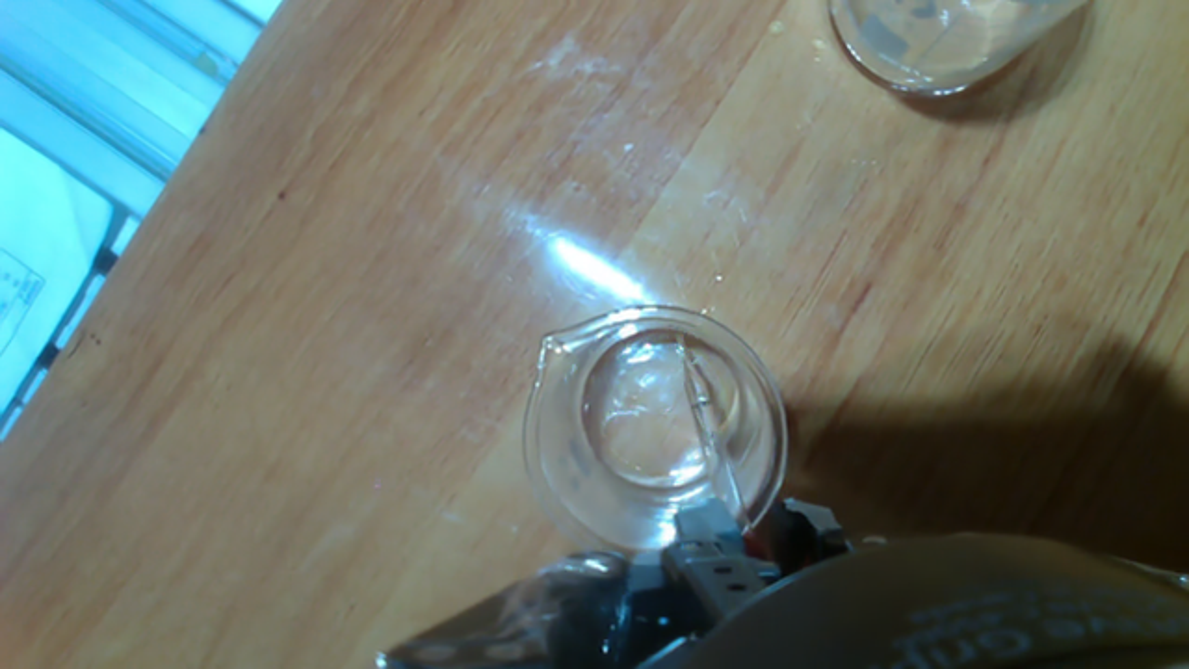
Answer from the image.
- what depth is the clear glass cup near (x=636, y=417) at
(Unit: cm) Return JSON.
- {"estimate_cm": 31.6}
